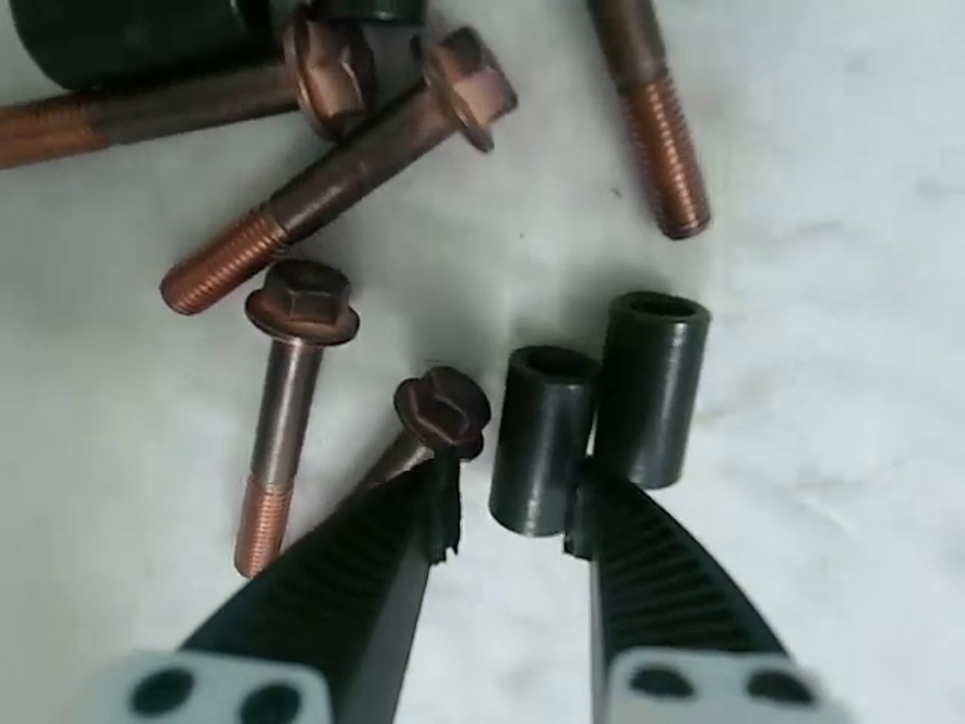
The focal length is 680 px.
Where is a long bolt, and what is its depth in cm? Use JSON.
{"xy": [150, 113], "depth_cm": 11.2}
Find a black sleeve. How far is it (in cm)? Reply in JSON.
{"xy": [122, 38], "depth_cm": 10.4}
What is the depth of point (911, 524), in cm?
15.0
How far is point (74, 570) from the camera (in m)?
0.165
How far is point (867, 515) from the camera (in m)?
0.150
